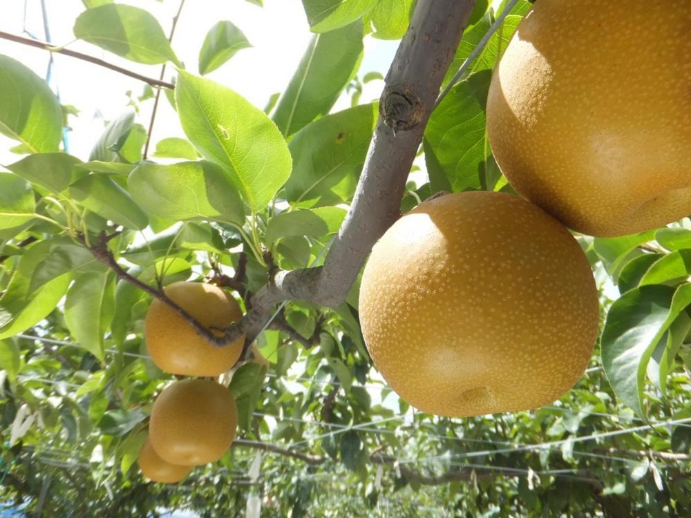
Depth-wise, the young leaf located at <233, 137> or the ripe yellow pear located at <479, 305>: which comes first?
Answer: the ripe yellow pear
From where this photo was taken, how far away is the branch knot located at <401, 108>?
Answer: around 28.7 cm
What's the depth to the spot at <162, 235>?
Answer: around 61.7 cm
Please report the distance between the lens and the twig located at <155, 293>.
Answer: around 55.7 cm
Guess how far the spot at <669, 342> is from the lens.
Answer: around 39.1 cm
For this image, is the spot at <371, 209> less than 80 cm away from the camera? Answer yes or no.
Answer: yes
